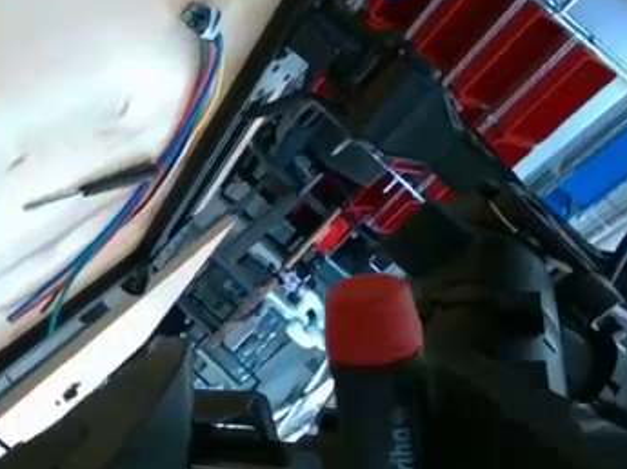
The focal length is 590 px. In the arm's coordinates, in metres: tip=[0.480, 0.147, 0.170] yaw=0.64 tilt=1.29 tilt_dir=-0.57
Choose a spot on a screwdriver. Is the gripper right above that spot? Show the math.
Screwdriver: at (375, 322)
Where the gripper would land: left of the image
Error right in the image ≈ 0.010 m
Error up in the image ≈ 0.025 m
Image right, in the arm's axes = (cos(yaw), sin(yaw)) = (cos(0.64), sin(0.64)) = (0.802, 0.597)
Image up, in the arm's axes = (-sin(yaw), cos(yaw)) = (-0.597, 0.802)
Move = error right × image right + error up × image up = 0.010 × (0.802, 0.597) + 0.025 × (-0.597, 0.802) = (-0.007, 0.026) m
New position = tip + move = (0.480, 0.147) + (-0.007, 0.026) = (0.473, 0.173) m
Length of the move = √((-0.007)² + 0.026²) = 0.027 m
Lined up (within 0.02 m)? 0.027 ≥ 0.02, so no
